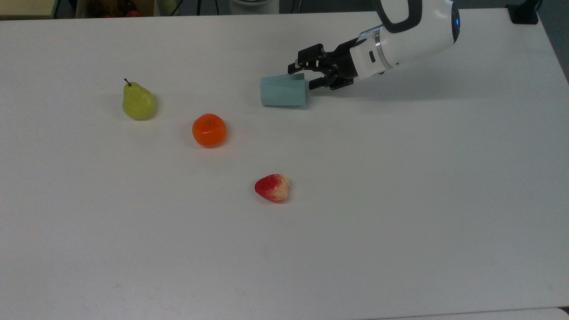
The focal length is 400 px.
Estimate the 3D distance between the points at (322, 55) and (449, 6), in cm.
24.8
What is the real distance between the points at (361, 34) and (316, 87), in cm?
18.3
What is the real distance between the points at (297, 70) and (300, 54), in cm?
4.0
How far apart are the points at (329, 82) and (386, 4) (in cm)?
23.6
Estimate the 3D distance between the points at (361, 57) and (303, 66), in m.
0.156
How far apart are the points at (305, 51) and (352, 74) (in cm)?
11.1
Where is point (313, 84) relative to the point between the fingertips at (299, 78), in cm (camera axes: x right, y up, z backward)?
3.2, -1.0, -2.1
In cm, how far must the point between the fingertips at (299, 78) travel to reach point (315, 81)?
4.3
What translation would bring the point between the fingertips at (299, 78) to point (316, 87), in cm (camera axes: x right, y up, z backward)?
3.9, -1.9, -1.6
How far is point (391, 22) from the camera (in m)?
0.711
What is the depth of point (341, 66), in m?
0.816
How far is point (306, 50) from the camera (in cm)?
83.1
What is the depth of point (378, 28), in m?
0.763
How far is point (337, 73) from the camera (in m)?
0.865
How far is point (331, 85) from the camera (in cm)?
92.8
